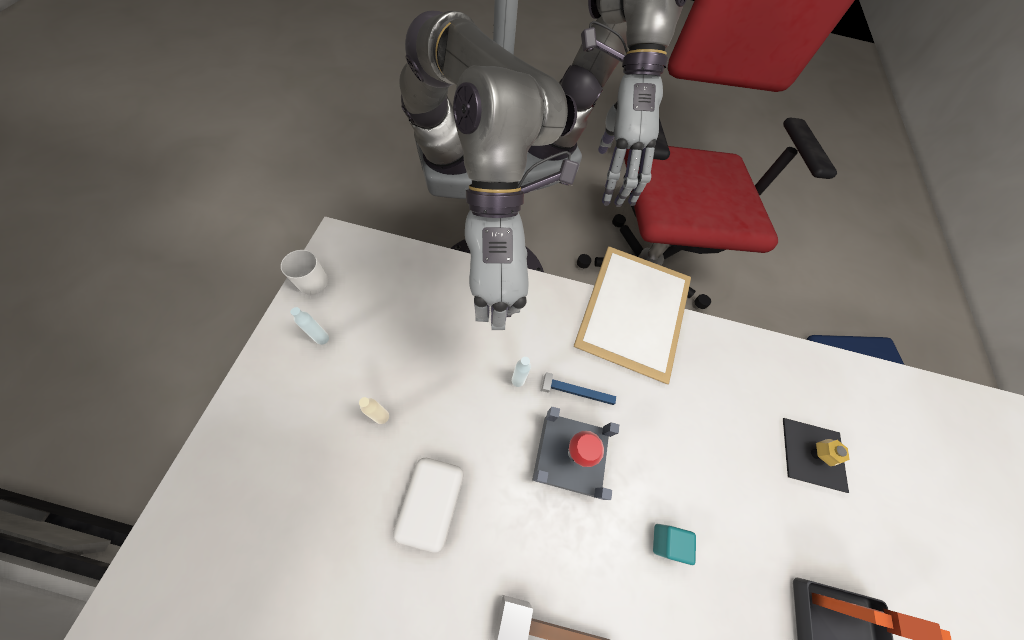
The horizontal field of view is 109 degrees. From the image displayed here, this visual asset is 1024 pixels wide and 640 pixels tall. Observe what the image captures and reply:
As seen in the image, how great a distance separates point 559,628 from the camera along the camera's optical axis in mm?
583

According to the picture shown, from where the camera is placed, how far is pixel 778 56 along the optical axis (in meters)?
1.25

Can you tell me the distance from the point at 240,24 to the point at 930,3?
16.712 ft

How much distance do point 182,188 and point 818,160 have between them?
286.5cm

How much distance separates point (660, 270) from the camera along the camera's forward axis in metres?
0.92

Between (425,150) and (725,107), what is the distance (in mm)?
2655

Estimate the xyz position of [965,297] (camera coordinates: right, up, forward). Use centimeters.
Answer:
(256.9, 12.7, 207.5)

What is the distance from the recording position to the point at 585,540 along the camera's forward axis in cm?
65.5

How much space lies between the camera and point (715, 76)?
4.283 ft

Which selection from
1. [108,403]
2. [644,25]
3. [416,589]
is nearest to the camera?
[644,25]

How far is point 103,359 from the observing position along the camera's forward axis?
151.9 centimetres

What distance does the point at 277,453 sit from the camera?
2.202 ft

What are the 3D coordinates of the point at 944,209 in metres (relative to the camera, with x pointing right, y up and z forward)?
(2.726, 0.697, 2.309)

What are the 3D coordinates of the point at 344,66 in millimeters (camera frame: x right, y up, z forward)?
(-1125, 1702, 2460)

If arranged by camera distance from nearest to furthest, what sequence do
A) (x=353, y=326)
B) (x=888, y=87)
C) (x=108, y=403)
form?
(x=353, y=326)
(x=108, y=403)
(x=888, y=87)

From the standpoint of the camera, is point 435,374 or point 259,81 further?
point 259,81

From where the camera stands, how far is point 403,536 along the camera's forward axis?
0.61 meters

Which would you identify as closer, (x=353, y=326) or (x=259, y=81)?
(x=353, y=326)

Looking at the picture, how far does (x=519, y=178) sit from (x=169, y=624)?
829 millimetres

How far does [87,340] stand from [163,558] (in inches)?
62.38

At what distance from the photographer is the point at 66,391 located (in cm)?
145.5

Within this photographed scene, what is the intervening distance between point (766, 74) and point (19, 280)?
125.49 inches

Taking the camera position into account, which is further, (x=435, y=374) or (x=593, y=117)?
(x=593, y=117)
